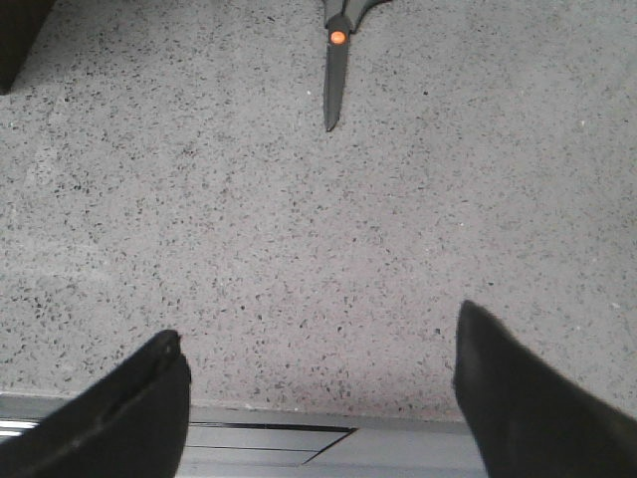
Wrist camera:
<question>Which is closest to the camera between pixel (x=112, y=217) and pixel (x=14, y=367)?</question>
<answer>pixel (x=14, y=367)</answer>
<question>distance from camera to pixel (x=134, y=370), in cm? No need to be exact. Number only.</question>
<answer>9</answer>
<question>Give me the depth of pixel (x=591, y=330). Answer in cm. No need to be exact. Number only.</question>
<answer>27</answer>
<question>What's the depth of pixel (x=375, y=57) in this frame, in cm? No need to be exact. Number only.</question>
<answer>36</answer>
